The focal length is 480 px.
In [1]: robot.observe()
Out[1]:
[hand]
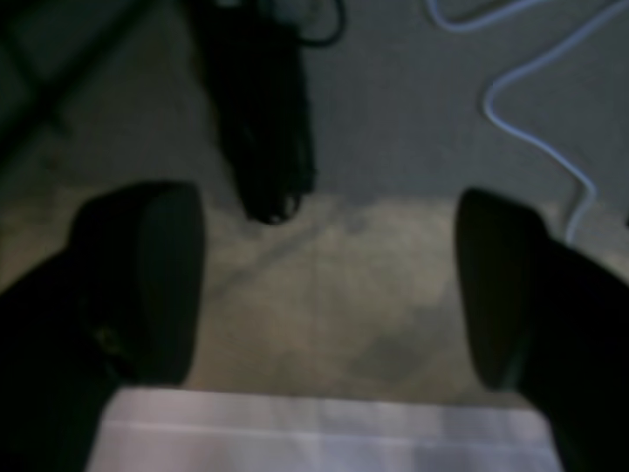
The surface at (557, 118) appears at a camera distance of 61.9 centimeters.
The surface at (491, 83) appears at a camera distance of 59.1 centimeters.
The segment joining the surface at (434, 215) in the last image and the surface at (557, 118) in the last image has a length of 21.4 centimeters.
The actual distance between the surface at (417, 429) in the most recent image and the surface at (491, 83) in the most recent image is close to 81.7 centimeters.
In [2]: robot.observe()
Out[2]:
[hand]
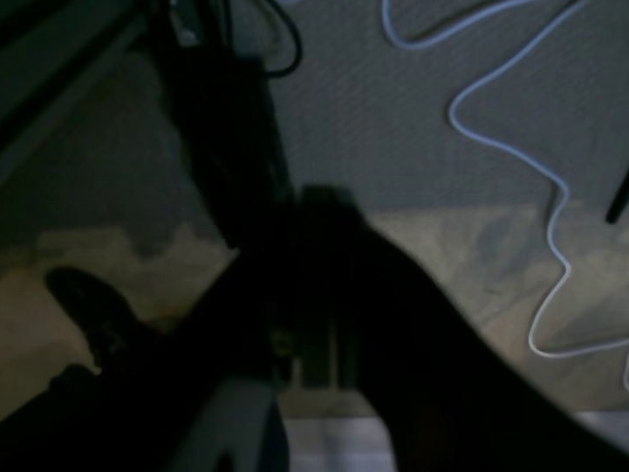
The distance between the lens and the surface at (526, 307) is 87.7 centimeters.
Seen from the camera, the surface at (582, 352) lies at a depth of 97.6 centimeters.
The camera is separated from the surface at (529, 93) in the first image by 59.8 centimeters.
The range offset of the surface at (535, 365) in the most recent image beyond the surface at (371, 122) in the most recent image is 37.4 centimeters.
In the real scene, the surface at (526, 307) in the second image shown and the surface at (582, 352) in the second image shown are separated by 22.3 centimeters, point to point.
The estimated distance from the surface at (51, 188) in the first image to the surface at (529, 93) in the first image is 68.2 centimeters.
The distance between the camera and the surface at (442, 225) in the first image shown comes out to 75.0 centimeters.
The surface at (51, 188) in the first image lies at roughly 72.9 centimeters from the camera.
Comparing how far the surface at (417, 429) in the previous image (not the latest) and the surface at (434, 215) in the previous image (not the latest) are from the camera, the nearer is the surface at (434, 215) in the previous image (not the latest).
